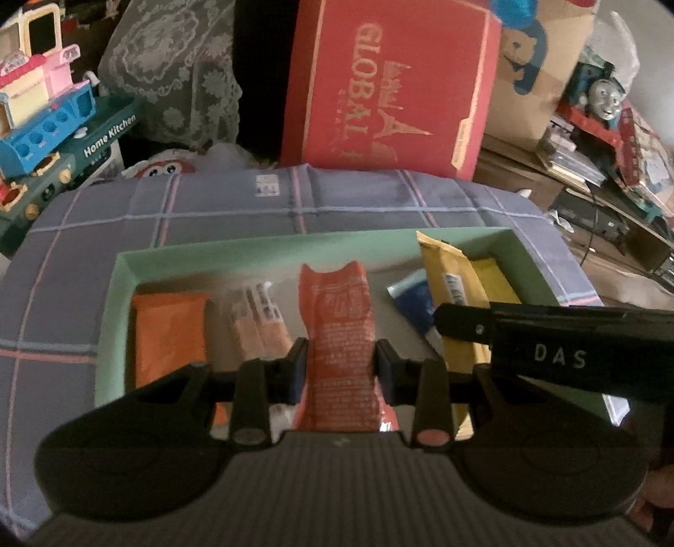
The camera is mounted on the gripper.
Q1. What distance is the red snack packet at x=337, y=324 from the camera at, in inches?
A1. 5.9 in

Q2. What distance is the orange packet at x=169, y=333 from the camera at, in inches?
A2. 8.3 in

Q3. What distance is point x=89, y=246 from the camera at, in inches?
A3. 10.6 in

